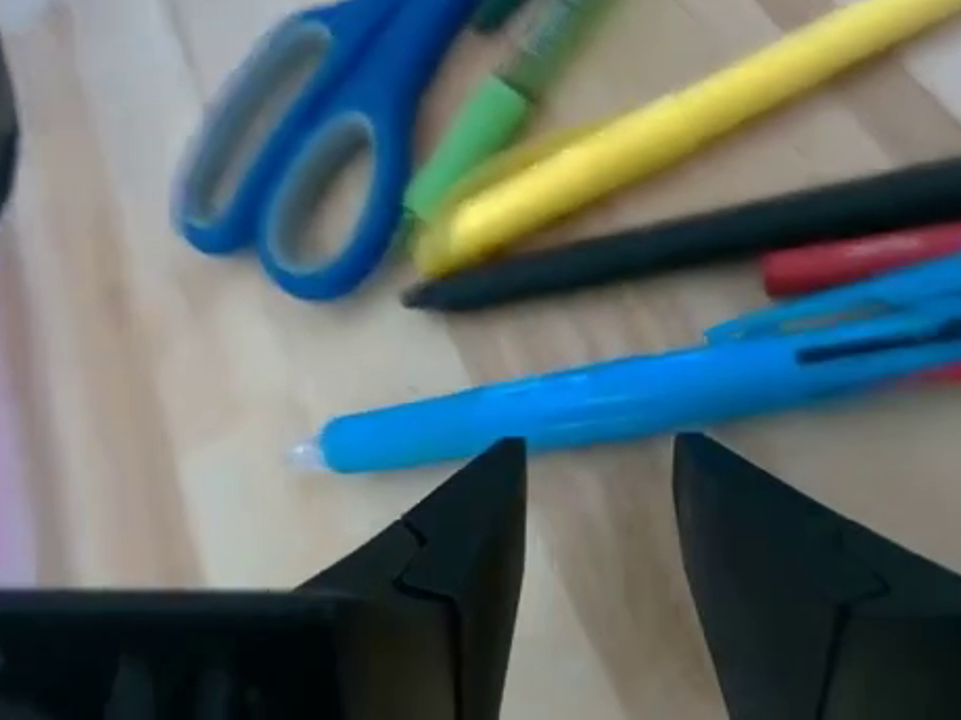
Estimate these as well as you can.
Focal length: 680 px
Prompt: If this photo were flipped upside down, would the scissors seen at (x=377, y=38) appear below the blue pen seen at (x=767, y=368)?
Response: yes

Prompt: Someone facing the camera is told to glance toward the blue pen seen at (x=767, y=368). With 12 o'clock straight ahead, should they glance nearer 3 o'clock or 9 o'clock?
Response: 9 o'clock

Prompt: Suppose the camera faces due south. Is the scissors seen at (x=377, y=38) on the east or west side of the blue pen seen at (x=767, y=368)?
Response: east

